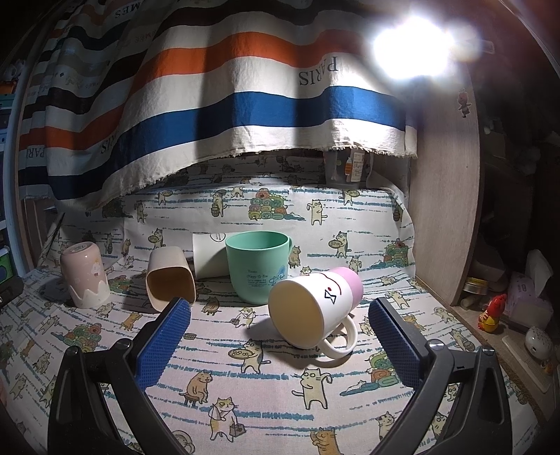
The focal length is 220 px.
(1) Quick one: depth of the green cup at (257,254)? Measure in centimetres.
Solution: about 26.3 centimetres
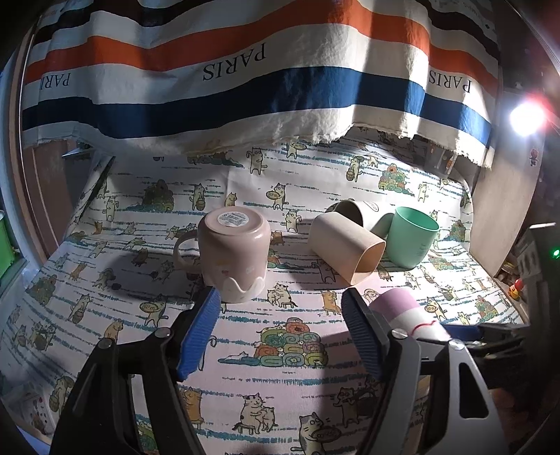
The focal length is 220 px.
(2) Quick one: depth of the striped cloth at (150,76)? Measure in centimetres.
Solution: about 24.9 centimetres
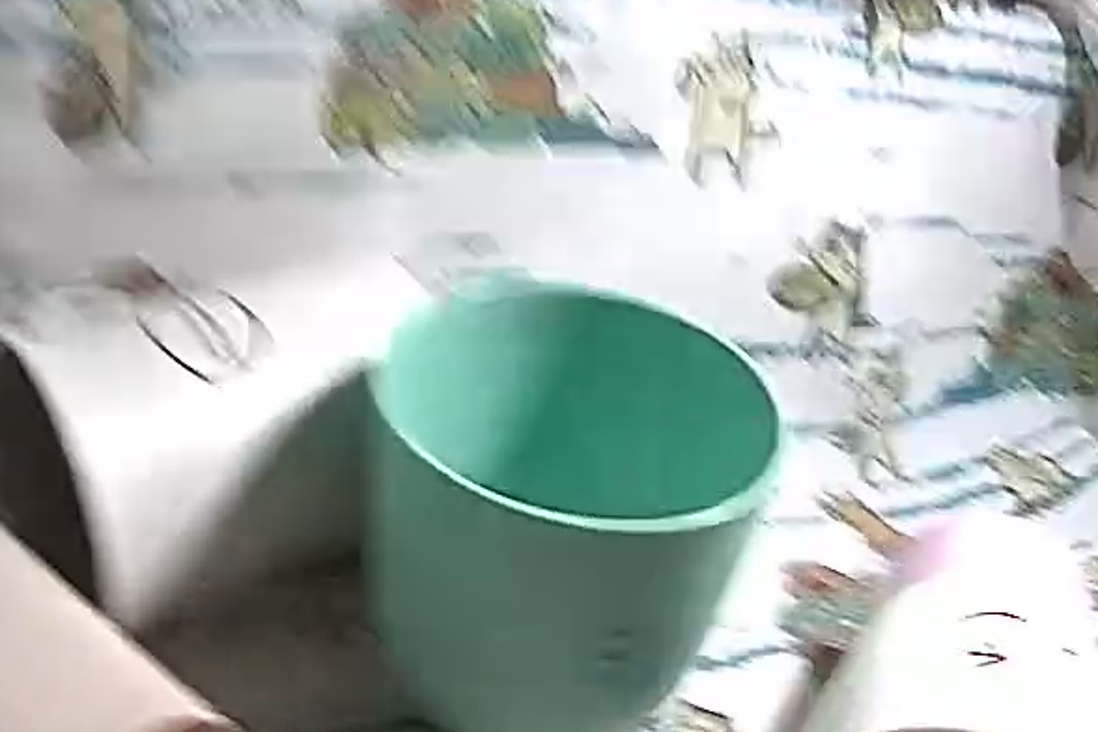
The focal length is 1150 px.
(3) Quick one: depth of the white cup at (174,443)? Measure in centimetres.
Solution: about 24.6 centimetres
